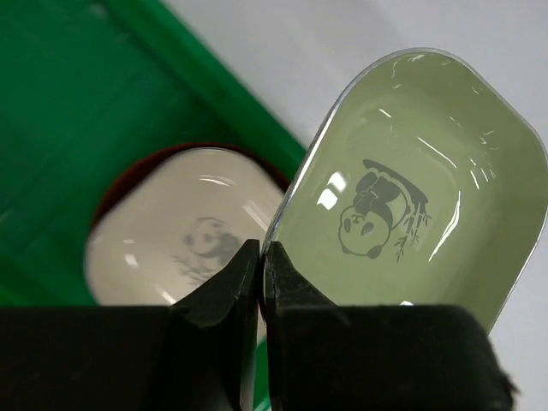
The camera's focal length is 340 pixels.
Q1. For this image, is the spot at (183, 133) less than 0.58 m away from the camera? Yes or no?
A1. yes

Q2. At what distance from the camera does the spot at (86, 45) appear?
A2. Maybe 24.8 cm.

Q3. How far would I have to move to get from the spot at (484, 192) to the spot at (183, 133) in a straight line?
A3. Just about 21.6 cm.

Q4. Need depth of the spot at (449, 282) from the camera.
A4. Depth: 19.0 cm.

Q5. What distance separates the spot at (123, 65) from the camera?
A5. Looks like 25.5 cm.

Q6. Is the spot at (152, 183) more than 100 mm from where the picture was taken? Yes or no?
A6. yes

